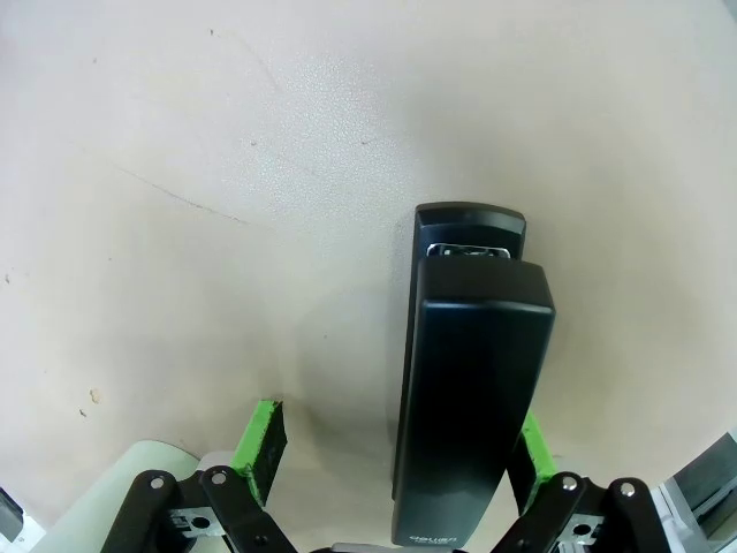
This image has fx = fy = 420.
Q1. What is the direct line distance between the point at (514, 245) and the point at (609, 206) (centimetres)? Reply in plain English.
A1. Best guess: 3.1 centimeters.

Q2. What is the direct line distance between the point at (279, 168) and the point at (44, 348) (centimetres)? Reply in plain English.
A2. Best guess: 16.8 centimeters.

Q3. What is the direct line distance between the point at (645, 394) and the point at (232, 153) (centimetres)? Reply in plain English.
A3. Best guess: 15.7 centimeters.

Q4. How far from the camera would you say the point at (232, 153) is (centimetres)? Reply in plain English.
A4. 11.9 centimeters from the camera.

Q5. Depth of the point at (44, 348) from the viewer (centimetres)? Reply in plain English.
A5. 17.6 centimeters from the camera.

Q6. From the camera, how far is the point at (609, 206) (centimetres)? Reply in plain English.
A6. Approximately 10.2 centimeters.

